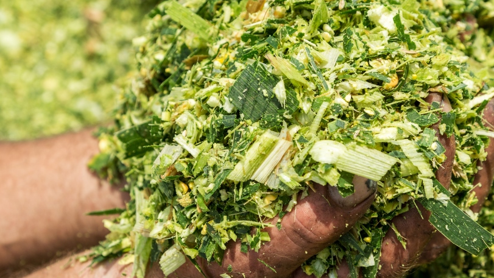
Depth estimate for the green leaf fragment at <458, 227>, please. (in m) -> 0.286 m
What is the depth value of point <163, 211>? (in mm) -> 294 mm
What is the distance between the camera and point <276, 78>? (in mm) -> 271 mm
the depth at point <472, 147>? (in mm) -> 291 mm
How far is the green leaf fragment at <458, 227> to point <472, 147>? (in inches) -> 1.4 in
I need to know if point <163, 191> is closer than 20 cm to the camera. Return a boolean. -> false
